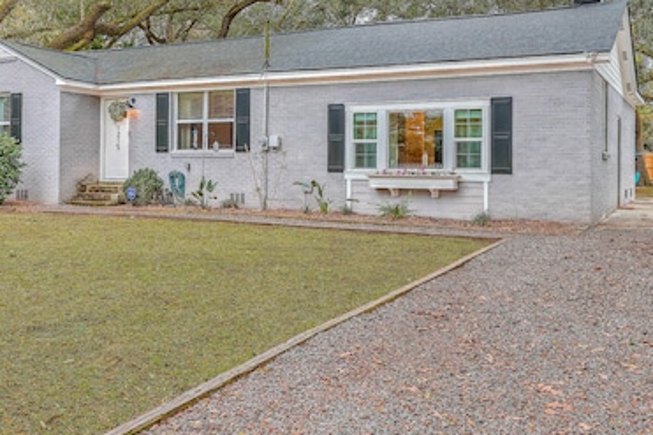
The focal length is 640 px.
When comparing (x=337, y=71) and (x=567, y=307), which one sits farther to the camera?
(x=337, y=71)

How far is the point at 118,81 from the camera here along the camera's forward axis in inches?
572

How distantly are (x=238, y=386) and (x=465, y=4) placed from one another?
59.1 feet

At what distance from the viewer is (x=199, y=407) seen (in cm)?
329

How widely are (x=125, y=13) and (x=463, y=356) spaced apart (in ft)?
66.1

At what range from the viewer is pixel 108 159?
15093mm

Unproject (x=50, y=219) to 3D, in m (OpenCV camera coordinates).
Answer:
(-5.17, 0.02, 11.81)

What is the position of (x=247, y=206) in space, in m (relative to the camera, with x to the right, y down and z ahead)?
(-1.70, -0.24, 13.59)

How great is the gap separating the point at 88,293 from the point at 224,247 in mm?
2892

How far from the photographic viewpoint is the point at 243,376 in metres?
3.72

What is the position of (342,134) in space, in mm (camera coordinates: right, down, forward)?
(300, -1633, 12456)

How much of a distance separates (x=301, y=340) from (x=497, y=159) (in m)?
7.83

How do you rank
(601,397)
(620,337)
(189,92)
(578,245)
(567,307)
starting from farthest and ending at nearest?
(189,92) > (578,245) > (567,307) > (620,337) > (601,397)

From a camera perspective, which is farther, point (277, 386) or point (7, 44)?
point (7, 44)

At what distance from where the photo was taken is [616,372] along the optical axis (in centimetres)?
387

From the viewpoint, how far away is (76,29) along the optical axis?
19.9 m

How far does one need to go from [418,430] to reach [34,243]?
7.08 metres

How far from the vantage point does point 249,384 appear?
11.8ft

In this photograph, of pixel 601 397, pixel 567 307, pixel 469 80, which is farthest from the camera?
pixel 469 80

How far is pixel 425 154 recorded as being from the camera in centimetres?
1191

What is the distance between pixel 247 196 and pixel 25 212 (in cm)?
447

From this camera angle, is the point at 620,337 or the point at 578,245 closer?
the point at 620,337

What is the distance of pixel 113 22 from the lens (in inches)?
833
